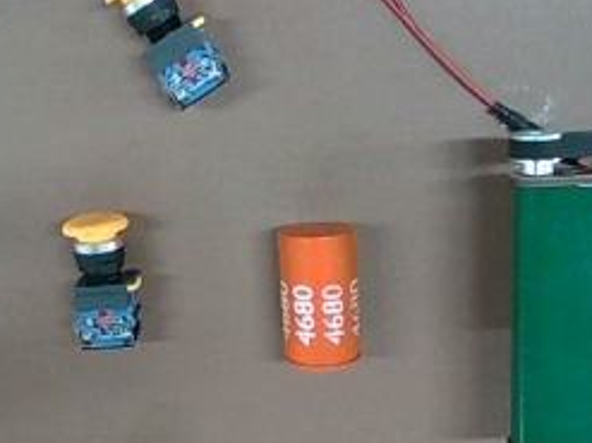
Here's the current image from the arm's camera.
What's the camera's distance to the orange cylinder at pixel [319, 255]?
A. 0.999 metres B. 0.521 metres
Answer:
B. 0.521 metres
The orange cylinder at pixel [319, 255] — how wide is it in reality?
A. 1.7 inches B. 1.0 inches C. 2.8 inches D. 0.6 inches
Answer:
A. 1.7 inches
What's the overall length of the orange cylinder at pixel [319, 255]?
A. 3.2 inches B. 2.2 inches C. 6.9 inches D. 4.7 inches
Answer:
A. 3.2 inches
